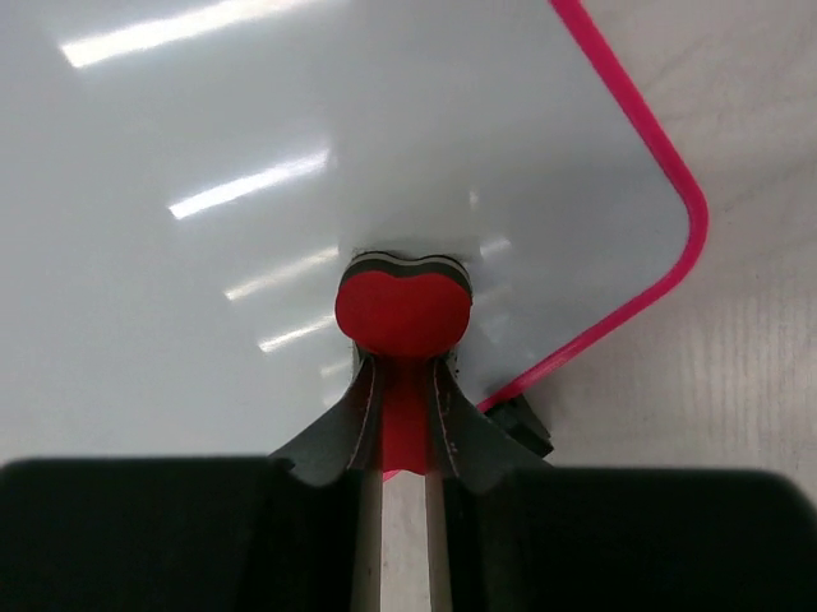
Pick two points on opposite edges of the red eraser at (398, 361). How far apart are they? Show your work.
Real size ≈ 6.0 cm
Edge pixels: (389, 470), (407, 260)
Size in the image = √((407 - 389)² + (470 - 260)²) = 211 px
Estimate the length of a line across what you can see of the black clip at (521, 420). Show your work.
Real size ≈ 2.5 cm
Edge pixels: (502, 403), (552, 448)
Size in the image = √((552 - 502)² + (448 - 403)²) = 67 px
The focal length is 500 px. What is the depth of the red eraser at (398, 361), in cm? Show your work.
Depth = focal length × real size / size in the image = 500 × 6.0 / 211 = 14.2 cm
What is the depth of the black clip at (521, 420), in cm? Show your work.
Depth = focal length × real size / size in the image = 500 × 2.5 / 67 = 18.7 cm
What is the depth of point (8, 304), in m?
0.176
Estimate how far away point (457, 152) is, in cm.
15.2
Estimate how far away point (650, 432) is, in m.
0.187
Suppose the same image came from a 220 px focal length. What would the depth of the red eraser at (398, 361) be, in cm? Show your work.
Depth = focal length × real size / size in the image = 220 × 6.0 / 211 = 6.3 cm
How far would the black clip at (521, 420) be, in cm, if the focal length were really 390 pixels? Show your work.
Depth = focal length × real size / size in the image = 390 × 2.5 / 67 = 14.6 cm
